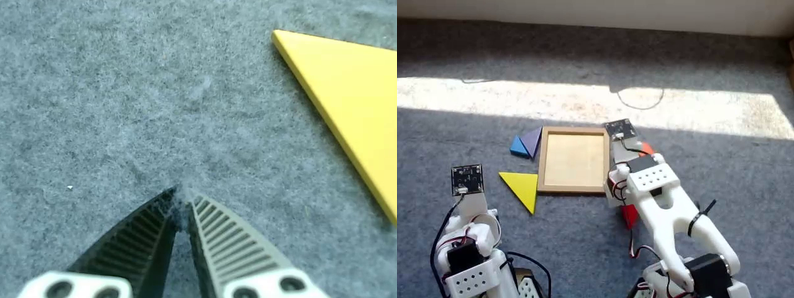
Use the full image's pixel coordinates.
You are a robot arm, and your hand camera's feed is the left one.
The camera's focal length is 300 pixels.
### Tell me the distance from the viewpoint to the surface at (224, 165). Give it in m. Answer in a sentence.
The range from the camera to the surface at (224, 165) is 0.136 metres.

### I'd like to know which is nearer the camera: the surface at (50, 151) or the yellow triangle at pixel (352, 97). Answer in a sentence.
Looking at the surface at (50, 151) and the yellow triangle at pixel (352, 97), the camera sits closer to the yellow triangle at pixel (352, 97).

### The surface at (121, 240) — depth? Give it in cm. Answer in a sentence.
The surface at (121, 240) appears at a camera distance of 9.5 centimetres.

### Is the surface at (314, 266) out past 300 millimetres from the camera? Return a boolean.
False

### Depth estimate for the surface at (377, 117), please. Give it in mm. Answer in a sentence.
The range from the camera to the surface at (377, 117) is 120 millimetres.

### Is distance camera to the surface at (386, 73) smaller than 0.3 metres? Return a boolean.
True

